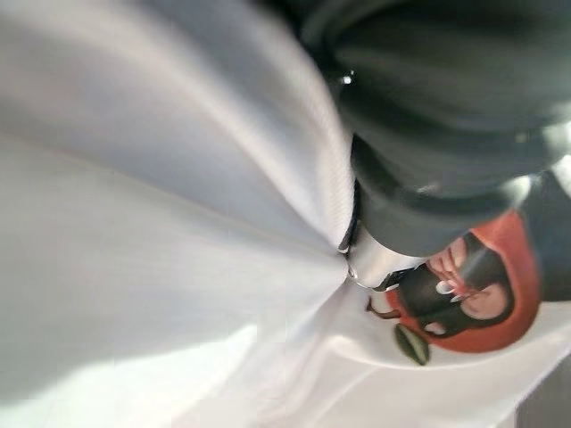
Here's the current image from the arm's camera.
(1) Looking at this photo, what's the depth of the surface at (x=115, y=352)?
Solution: Looks like 8.8cm.
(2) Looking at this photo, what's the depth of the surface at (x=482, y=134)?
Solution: Looks like 5.6cm.
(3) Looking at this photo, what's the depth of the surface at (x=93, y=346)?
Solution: Looks like 8.5cm.
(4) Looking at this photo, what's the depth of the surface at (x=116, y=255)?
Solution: Looks like 8.3cm.
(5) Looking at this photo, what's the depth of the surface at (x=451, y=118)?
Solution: Looks like 5.4cm.
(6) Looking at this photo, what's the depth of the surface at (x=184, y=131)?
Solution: Looks like 7.1cm.
